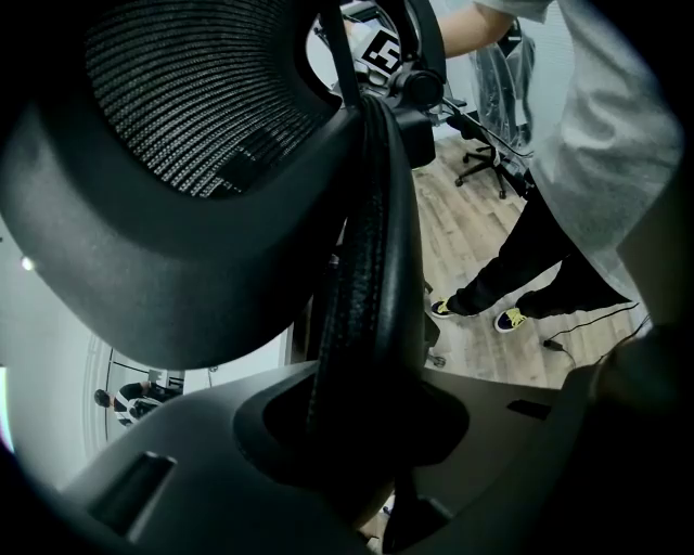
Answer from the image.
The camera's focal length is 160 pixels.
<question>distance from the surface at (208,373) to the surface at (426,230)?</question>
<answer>63.3 in</answer>
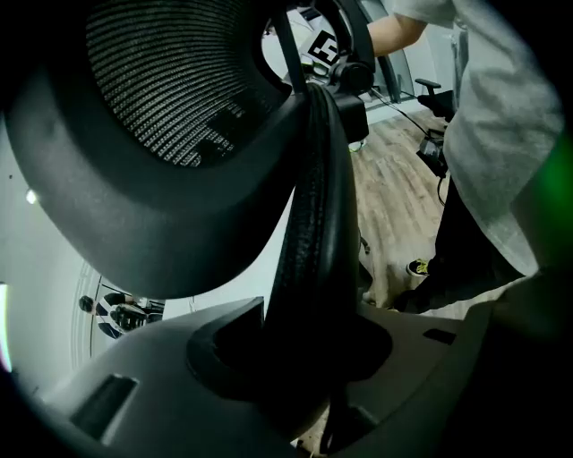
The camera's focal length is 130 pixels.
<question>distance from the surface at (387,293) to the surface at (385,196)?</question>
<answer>30.4 in</answer>
